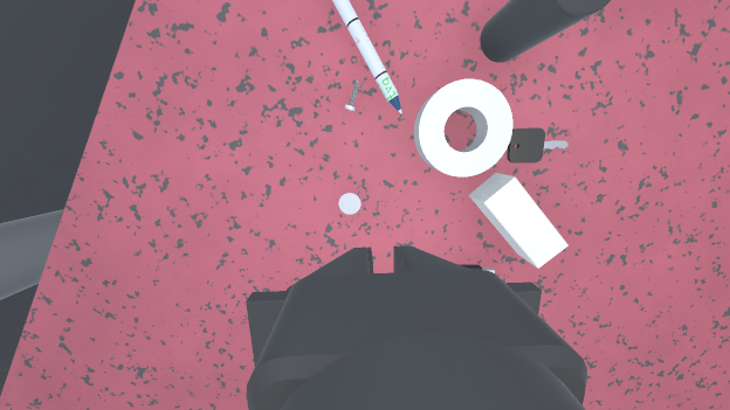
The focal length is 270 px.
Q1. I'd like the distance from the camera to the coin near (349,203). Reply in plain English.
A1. About 0.223 m from the camera.

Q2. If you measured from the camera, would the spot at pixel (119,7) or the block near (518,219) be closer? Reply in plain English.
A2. Looks like the block near (518,219).

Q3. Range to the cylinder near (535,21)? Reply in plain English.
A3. The cylinder near (535,21) sits about 0.142 m away.

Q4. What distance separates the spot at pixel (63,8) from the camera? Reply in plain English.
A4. It's 0.379 m away.

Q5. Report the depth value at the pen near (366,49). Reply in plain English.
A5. It's 0.190 m away.

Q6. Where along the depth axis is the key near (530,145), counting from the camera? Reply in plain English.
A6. Roughly 0.213 m.

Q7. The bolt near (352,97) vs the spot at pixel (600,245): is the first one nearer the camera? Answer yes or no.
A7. Yes.

